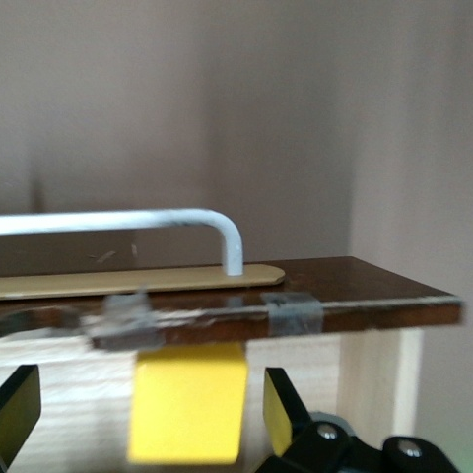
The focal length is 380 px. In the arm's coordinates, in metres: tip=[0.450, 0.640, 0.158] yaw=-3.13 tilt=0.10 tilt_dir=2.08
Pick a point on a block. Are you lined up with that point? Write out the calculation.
Block: pixel (188, 402)
Spot straight below the gripper: (155, 376)
Error right in the picture ~ 0.015 m
Error up in the picture ~ -0.014 m
Picture right, in the arm's axes = (cos(yaw), sin(yaw)) = (cos(-3.13), sin(-3.13)) = (-1.000, -0.012)
Picture up, in the arm's axes = (-sin(yaw), cos(yaw)) = (0.012, -1.000)
Move = error right * picture right + error up * picture up = 0.015 * (-1.000, -0.012) + (-0.014) * (0.012, -1.000) = (-0.015, 0.014) m
New position = tip + move = (0.450, 0.640) + (-0.015, 0.014) = (0.435, 0.654) m
Length of the move = sqrt((-0.015)**2 + 0.014**2) = 0.021 m
Lined up (within 0.02 m)? 0.021 >= 0.02, so no
